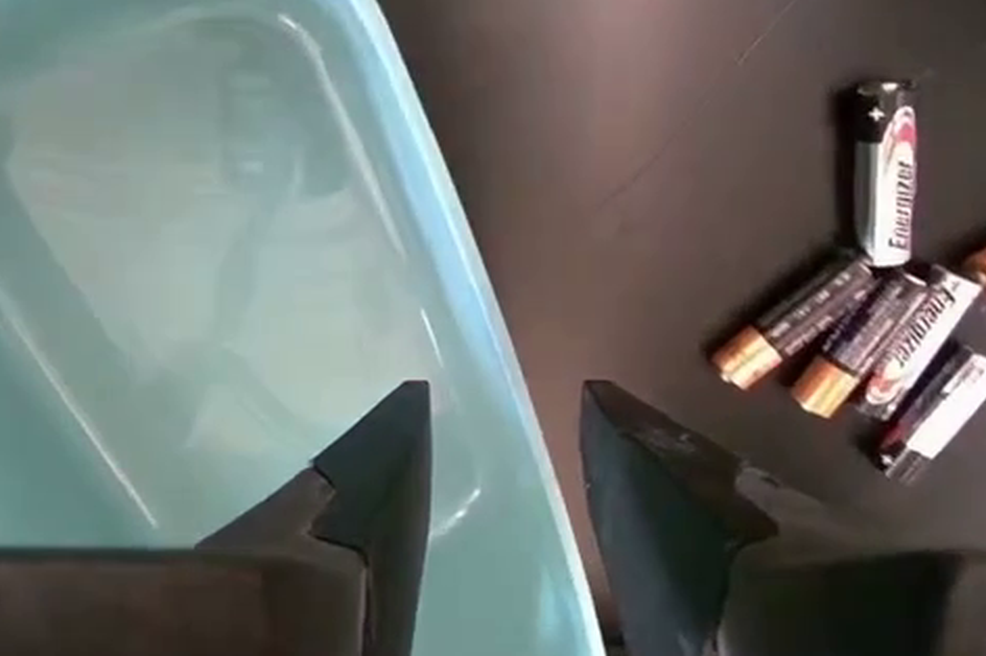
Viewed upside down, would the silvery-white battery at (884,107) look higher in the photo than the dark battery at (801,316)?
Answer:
No
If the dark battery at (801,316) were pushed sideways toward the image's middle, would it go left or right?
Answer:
Left
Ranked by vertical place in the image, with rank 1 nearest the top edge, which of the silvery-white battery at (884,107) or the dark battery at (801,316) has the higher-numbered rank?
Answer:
The dark battery
